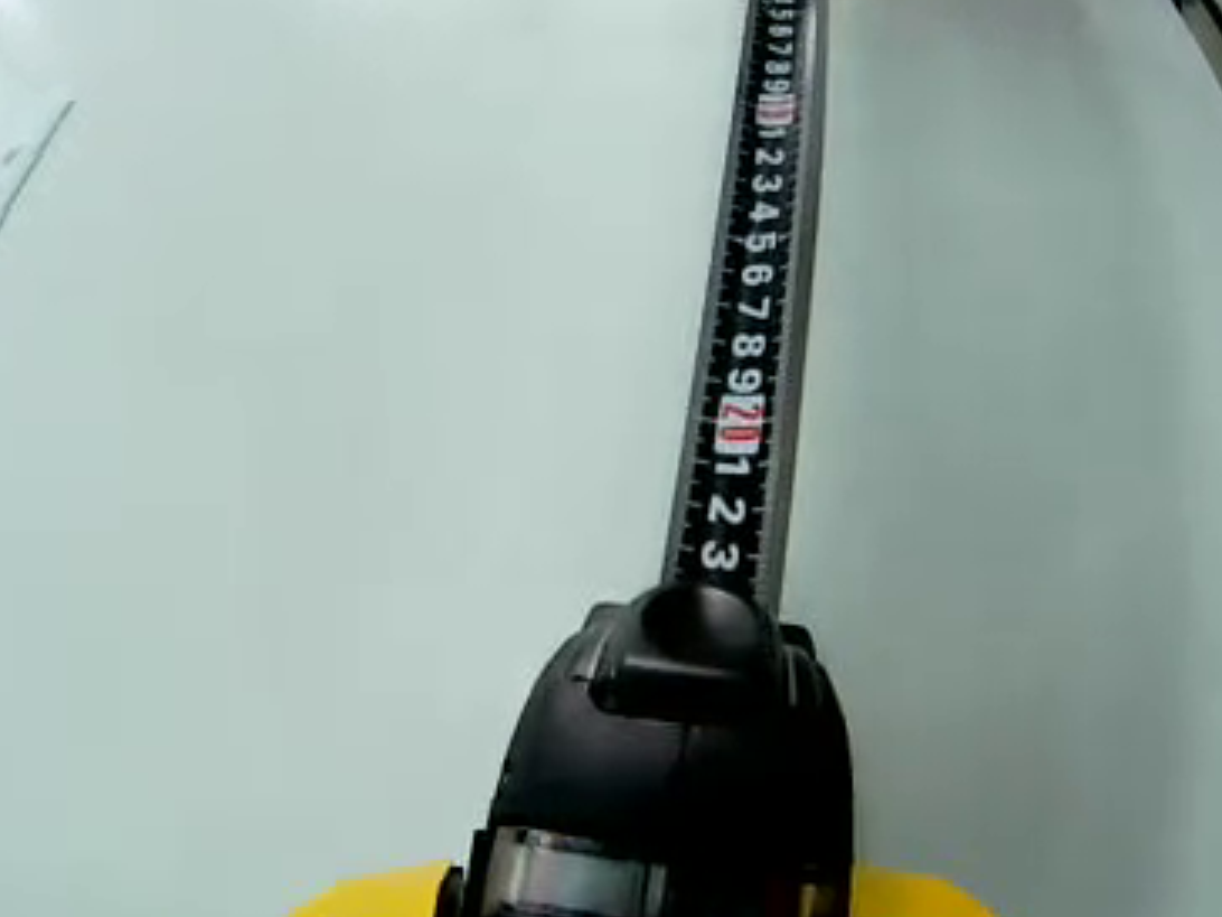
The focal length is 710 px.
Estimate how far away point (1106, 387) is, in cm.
16.4
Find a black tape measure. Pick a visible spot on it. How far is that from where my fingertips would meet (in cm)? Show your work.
Where the fingertips would meet: at (693, 855), depth ≈ 11.6 cm
Black tape measure: at (723, 542), depth ≈ 15.8 cm
Forward = object depth - fingertip depth = 15.8 - 11.6 = 4.2 cm
Right of the fingertips ≈ 0.8 cm
Down from the fingertips ≈ -5.4 cm
Distance = √(forward² + right² + down²) = √(4.2² + 0.8² + (-5.4)²) = 6.9 cm
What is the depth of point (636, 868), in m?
0.072
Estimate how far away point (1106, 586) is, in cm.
15.1
